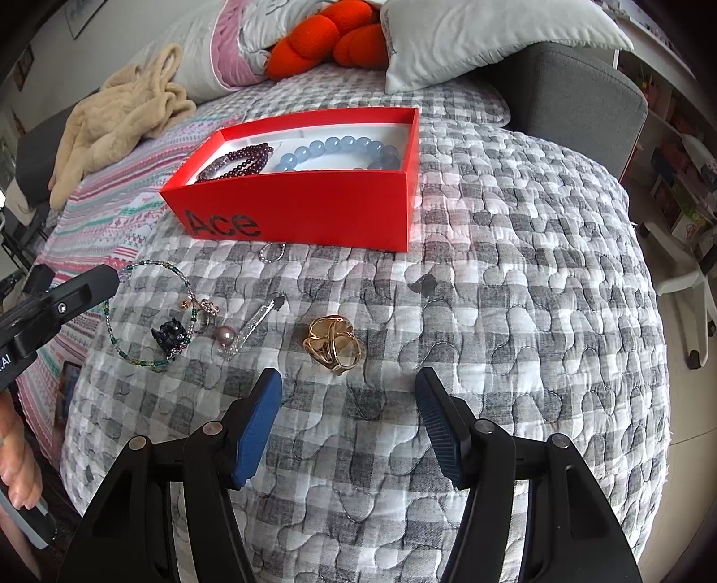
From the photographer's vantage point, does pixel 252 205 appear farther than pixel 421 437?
Yes

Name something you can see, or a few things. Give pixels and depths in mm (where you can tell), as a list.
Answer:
- thin green beaded strand (165,264)
- pearl (225,336): 147 mm
- pale blue bead bracelet (343,146)
- small silver hoop (272,252)
- dark red bead bracelet (242,162)
- gold ring (334,343)

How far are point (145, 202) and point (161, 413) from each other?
0.413 meters

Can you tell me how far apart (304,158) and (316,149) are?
1.0 centimetres

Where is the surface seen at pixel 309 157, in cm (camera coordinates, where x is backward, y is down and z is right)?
(-16.7, -9.9, -2.8)

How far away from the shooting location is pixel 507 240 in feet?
0.514

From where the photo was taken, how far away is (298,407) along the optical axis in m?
0.126

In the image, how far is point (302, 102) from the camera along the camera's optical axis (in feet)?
1.196

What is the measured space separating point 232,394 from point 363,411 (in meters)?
0.071

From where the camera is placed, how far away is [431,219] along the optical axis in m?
0.172

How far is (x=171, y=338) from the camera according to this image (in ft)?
0.470

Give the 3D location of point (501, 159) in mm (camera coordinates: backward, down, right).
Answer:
(-199, -131, 138)

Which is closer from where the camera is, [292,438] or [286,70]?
[292,438]

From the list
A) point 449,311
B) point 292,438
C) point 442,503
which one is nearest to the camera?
point 442,503

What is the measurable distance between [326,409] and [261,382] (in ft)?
0.118

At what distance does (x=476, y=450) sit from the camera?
0.217 ft

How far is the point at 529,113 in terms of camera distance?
23.2cm

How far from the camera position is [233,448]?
67 mm
